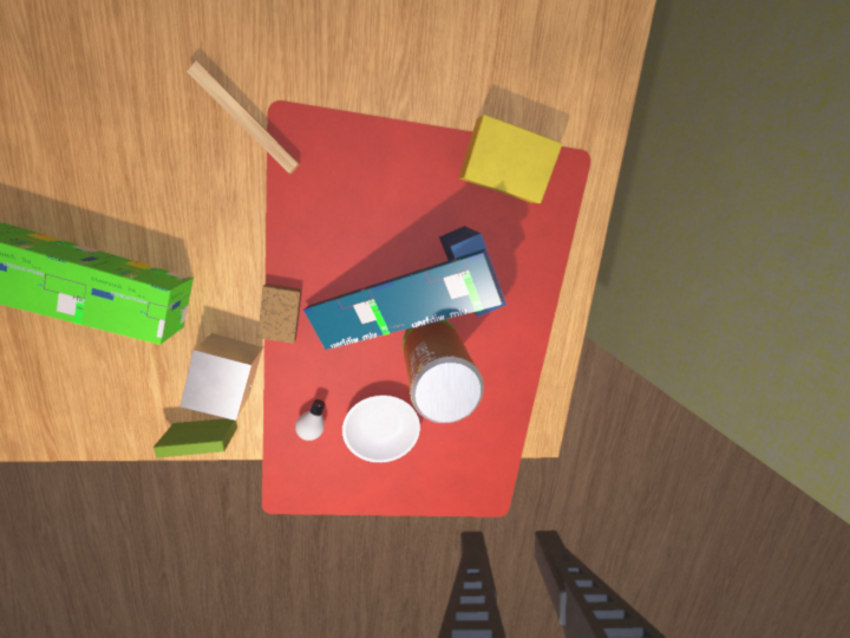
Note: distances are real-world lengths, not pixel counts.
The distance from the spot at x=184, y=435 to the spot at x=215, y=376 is 9.5 cm.
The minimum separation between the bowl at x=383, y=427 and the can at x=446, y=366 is 3.9 cm.
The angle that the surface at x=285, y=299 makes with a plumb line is 90 deg.
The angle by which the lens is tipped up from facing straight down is 19 deg.
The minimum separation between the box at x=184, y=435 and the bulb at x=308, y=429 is 7.0 cm.
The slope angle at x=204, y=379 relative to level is 0 deg.
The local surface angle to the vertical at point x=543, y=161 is 90 deg.
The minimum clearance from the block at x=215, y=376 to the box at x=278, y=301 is 1.5 cm.
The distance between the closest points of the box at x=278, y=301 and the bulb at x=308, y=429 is 7.2 cm.
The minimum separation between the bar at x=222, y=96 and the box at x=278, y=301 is 11.4 cm.
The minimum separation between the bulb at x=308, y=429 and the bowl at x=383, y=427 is 2.2 cm.
